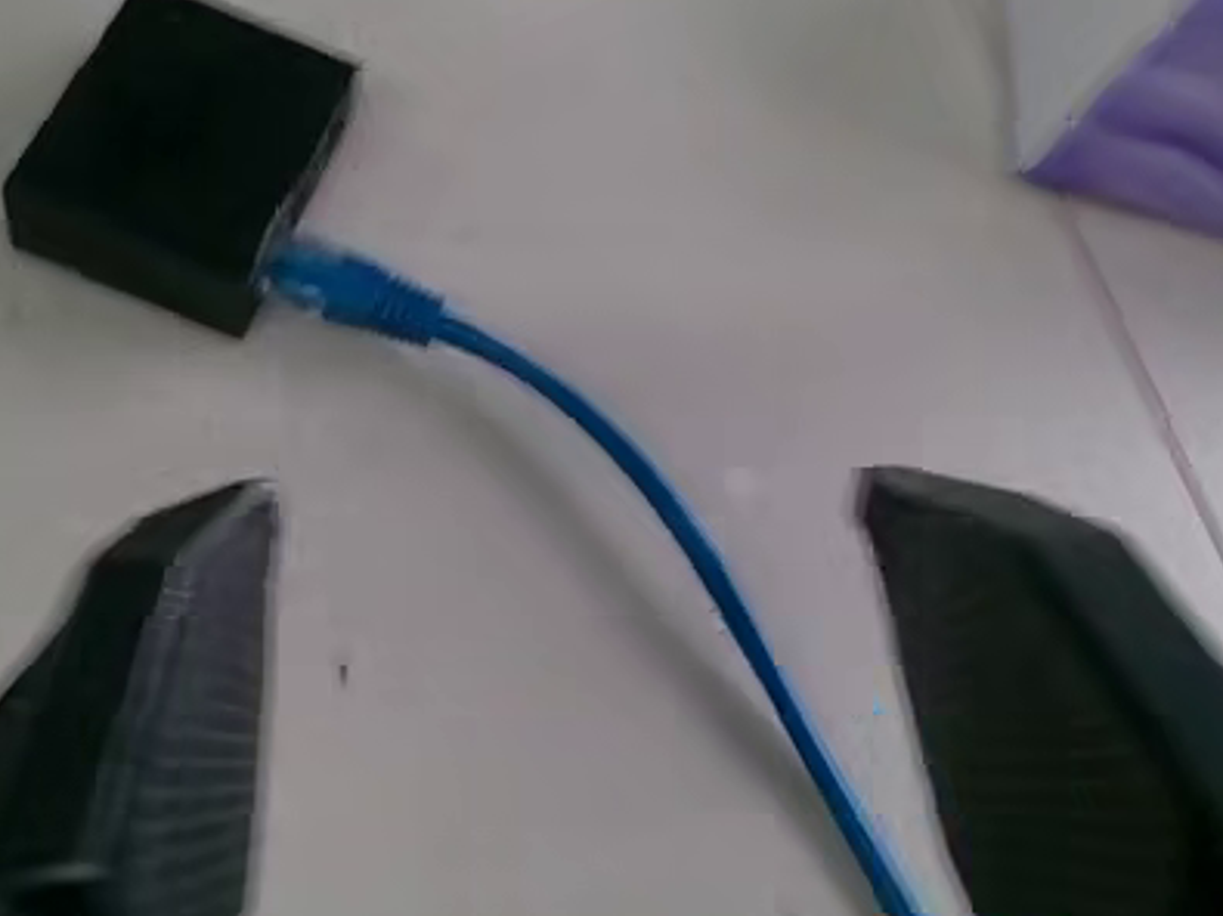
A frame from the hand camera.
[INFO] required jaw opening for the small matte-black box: 0.045 metres
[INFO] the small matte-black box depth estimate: 0.214 metres
